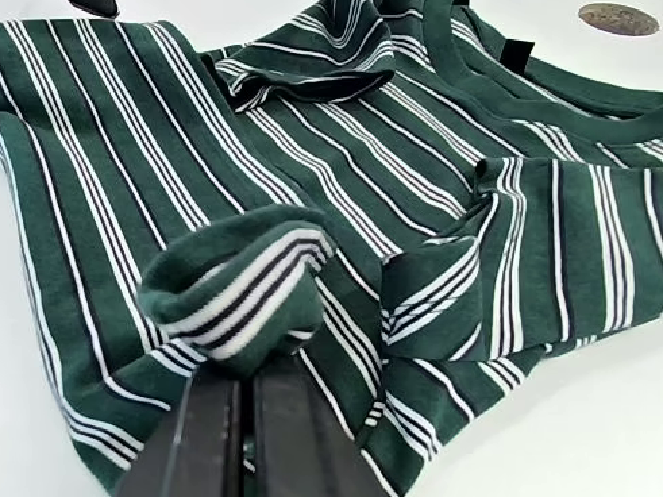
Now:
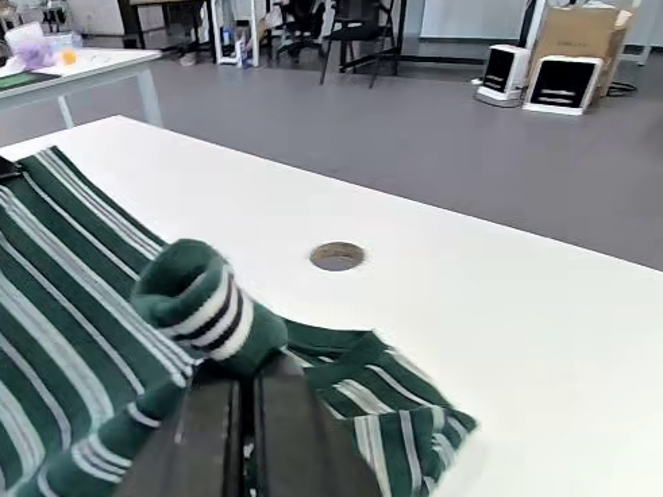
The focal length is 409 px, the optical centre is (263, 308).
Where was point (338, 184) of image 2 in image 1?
out of view
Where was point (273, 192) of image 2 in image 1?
out of view
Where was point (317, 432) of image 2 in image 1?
on the gripper
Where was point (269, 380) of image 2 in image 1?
on the gripper
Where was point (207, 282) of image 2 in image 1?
on the gripper
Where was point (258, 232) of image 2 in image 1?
out of view
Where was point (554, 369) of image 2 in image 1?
out of view
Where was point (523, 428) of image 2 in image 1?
out of view
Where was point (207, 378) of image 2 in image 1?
on the gripper
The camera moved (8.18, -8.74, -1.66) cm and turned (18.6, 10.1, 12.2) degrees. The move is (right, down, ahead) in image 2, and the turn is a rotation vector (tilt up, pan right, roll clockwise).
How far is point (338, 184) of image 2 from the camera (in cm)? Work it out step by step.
Same point in image 1: out of view, so can't triangulate
Estimated depth: about 48.8 cm
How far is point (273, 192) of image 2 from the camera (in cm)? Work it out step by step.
Same point in image 1: out of view, so can't triangulate
Estimated depth: about 49.4 cm
